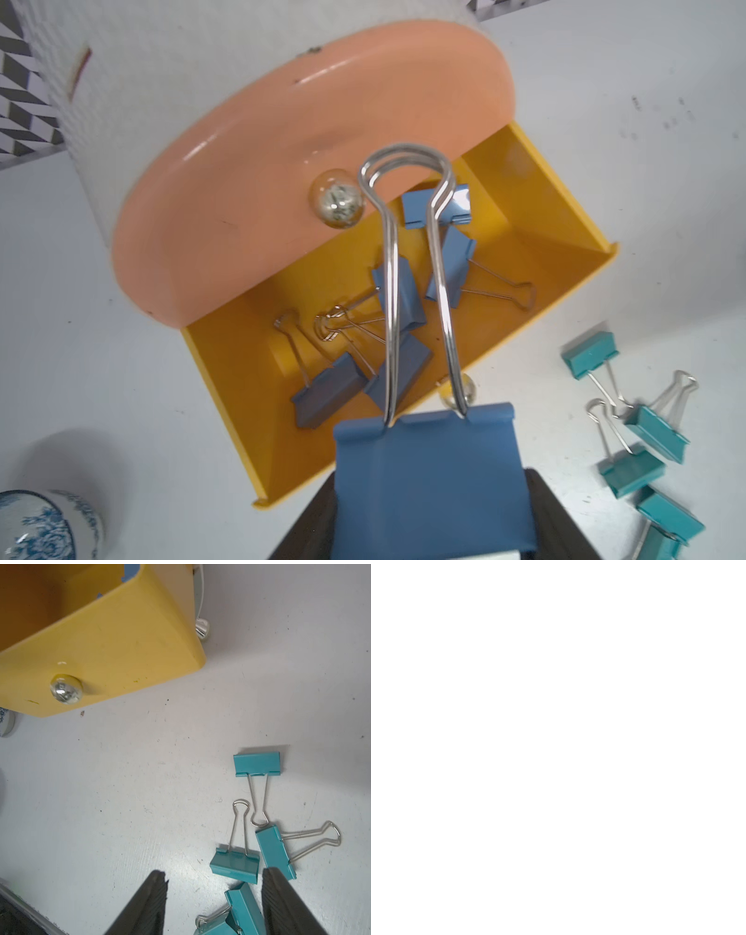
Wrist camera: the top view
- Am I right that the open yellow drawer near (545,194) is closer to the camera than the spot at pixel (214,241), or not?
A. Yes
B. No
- B. No
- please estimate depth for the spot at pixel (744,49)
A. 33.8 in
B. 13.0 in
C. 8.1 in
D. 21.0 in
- B. 13.0 in
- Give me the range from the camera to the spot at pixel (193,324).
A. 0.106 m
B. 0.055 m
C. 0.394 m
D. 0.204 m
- D. 0.204 m
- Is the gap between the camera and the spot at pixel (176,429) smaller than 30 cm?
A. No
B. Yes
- A. No
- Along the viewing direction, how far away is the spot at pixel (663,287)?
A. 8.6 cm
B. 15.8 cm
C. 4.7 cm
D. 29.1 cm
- D. 29.1 cm
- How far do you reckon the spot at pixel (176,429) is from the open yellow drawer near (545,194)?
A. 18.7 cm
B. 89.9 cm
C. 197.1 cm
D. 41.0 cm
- D. 41.0 cm
